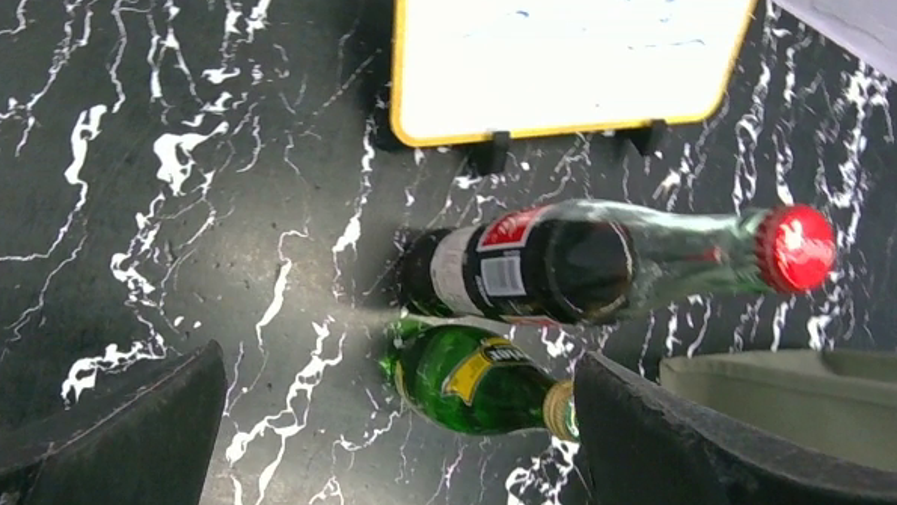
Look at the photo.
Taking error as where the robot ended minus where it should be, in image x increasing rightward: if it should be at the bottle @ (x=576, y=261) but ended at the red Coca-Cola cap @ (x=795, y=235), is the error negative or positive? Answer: positive
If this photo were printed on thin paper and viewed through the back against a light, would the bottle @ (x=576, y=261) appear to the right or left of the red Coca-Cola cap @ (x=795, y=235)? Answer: right
